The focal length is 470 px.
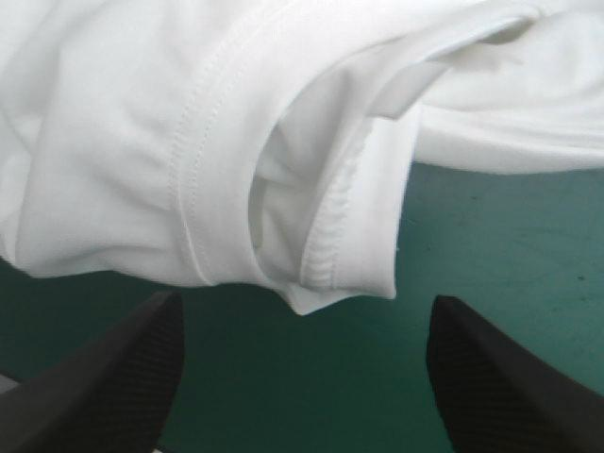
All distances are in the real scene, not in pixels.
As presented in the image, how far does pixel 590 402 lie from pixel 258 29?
0.363 feet

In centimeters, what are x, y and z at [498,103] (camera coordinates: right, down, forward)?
(5.8, -3.0, 13.8)

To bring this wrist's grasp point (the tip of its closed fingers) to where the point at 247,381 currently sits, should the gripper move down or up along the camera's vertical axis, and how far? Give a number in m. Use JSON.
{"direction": "down", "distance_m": 0.042}

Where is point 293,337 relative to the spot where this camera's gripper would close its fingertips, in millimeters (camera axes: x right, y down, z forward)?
(-5, 23, 69)

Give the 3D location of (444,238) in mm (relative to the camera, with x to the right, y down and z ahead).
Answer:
(56, 13, 184)

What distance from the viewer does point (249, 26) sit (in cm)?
12.7

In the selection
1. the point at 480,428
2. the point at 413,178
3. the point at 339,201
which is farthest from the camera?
the point at 413,178

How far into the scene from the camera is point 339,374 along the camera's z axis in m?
0.19

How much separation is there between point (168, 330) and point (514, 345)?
0.07m

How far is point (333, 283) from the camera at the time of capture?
12.9 cm

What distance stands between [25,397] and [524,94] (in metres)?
0.14

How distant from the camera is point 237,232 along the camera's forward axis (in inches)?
5.15

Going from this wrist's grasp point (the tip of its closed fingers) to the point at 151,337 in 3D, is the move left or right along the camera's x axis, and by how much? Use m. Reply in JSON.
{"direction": "left", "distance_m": 0.033}

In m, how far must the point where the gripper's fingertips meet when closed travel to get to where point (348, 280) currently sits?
0.02

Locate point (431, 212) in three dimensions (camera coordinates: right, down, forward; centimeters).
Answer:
(5.1, 0.3, 18.3)

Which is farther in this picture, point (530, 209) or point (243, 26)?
point (530, 209)

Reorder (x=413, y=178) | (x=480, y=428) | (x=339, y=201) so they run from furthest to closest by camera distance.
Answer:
1. (x=413, y=178)
2. (x=339, y=201)
3. (x=480, y=428)

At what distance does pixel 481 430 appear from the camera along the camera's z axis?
9.1 centimetres

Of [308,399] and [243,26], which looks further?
[308,399]

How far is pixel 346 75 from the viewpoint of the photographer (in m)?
0.12

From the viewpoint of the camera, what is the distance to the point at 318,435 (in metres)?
0.20

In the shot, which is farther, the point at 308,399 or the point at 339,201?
the point at 308,399

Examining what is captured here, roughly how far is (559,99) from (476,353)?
0.09 metres

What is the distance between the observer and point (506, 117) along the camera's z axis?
137 mm

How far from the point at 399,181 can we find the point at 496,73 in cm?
4.8

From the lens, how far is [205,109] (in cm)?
12.7

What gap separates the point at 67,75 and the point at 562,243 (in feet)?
0.59
